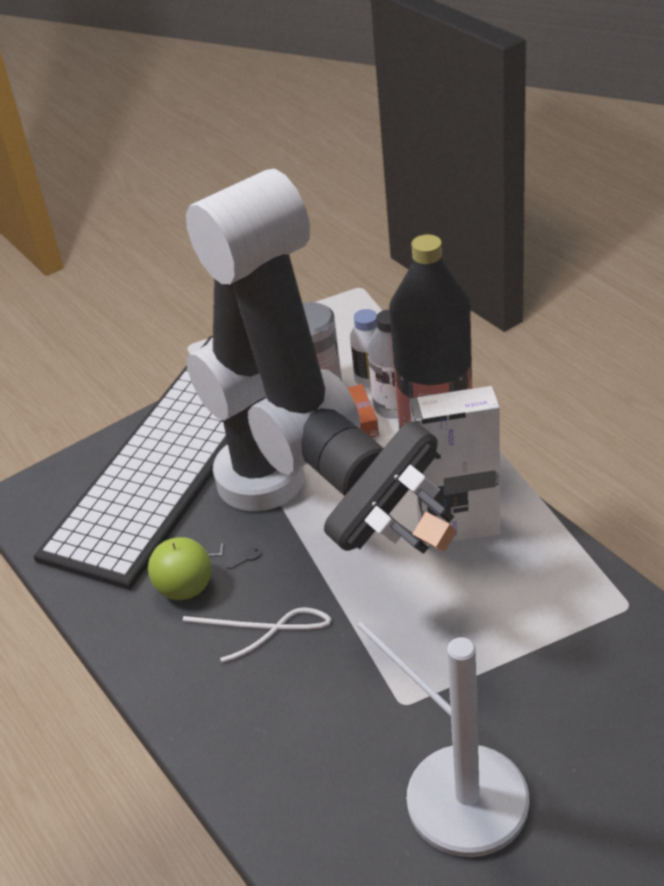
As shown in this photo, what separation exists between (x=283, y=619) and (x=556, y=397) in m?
1.47

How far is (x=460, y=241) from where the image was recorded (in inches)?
110.17

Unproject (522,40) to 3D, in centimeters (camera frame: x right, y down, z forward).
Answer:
(37.3, -78.8, 238.3)

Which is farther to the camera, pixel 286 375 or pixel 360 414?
pixel 360 414

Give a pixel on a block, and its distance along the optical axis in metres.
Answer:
(435, 532), 1.143 metres

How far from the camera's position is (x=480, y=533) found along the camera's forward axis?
1370mm

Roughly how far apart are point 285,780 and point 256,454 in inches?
15.47

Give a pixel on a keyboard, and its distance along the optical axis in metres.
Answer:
(140, 491), 1.460 metres

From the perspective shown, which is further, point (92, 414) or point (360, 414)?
point (92, 414)

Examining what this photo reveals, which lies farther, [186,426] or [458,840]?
[186,426]

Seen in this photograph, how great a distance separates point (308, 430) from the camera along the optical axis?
124.8 cm

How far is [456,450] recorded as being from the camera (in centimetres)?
128.1

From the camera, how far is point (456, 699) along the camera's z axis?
1.01 metres

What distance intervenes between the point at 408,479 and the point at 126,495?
428 millimetres

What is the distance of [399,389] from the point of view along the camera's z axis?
4.517ft

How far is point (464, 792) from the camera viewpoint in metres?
1.10

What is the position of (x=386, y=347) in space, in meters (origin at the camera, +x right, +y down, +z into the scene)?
(0.065, -0.115, 1.471)

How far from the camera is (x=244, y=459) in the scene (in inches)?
55.57

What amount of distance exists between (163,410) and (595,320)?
5.019 ft
